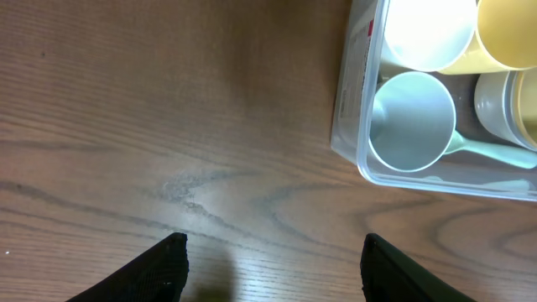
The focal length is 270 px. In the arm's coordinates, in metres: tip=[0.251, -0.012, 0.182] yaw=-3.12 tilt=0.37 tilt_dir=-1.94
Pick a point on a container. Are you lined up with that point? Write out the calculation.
Container: pixel (497, 179)
Spot straight below the gripper: (242, 162)
Gap right in the image: about 0.305 m
Gap up in the image: about -0.023 m
Image right, in the arm's axes = (cos(yaw), sin(yaw)) = (cos(-3.12), sin(-3.12)) = (-1.000, -0.022)
Image up, in the arm's axes = (-sin(yaw), cos(yaw)) = (0.022, -1.000)
Move = gap right * image right + gap up * image up = 0.305 * (-1.000, -0.022) + (-0.023) * (0.022, -1.000) = (-0.306, 0.016) m
New position = tip + move = (0.251, -0.012) + (-0.306, 0.016) = (-0.055, 0.004) m
Distance to move = sqrt((-0.306)^2 + 0.016^2) = 0.306 m
Lined up (within 0.02 m)? 0.306 >= 0.02, so no
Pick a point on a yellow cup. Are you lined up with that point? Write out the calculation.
Yellow cup: pixel (502, 47)
Spot straight below the gripper: (242, 162)
Gap right in the image: about 0.214 m
Gap up in the image: about 0.107 m
Image right, in the arm's axes = (cos(yaw), sin(yaw)) = (cos(-3.12), sin(-3.12)) = (-1.000, -0.022)
Image up, in the arm's axes = (-sin(yaw), cos(yaw)) = (0.022, -1.000)
Move = gap right * image right + gap up * image up = 0.214 * (-1.000, -0.022) + 0.107 * (0.022, -1.000) = (-0.212, -0.112) m
New position = tip + move = (0.251, -0.012) + (-0.212, -0.112) = (0.039, -0.124) m
Distance to move = sqrt((-0.212)^2 + (-0.112)^2) = 0.240 m
Lined up (within 0.02 m)? 0.240 >= 0.02, so no
